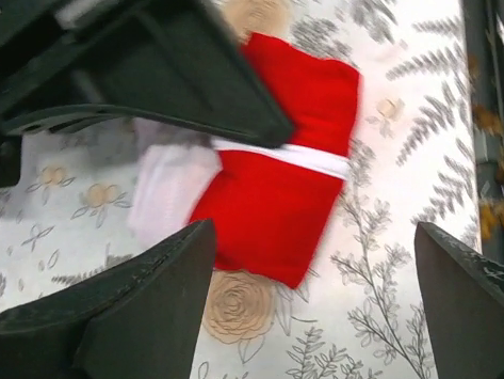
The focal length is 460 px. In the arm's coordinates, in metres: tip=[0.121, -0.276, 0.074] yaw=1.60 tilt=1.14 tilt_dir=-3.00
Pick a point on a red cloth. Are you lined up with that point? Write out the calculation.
Red cloth: pixel (269, 198)
Going straight down, the gripper lands at: (350, 251)
Gap right in the picture ≈ -0.028 m
Gap up in the picture ≈ 0.020 m
Picture right, in the arm's axes = (cos(yaw), sin(yaw)) = (cos(1.60), sin(1.60)) = (-0.029, 1.000)
Picture up, in the arm's axes = (-sin(yaw), cos(yaw)) = (-1.000, -0.029)
Move = gap right · picture right + gap up · picture up = -0.028 · (-0.029, 1.000) + 0.020 · (-1.000, -0.029) = (-0.019, -0.029) m
New position = tip + move = (0.121, -0.276) + (-0.019, -0.029) = (0.102, -0.305) m
Distance to move = √((-0.019)² + (-0.029)²) = 0.035 m
Lined up (within 0.02 m)? 0.035 ≥ 0.02, so no
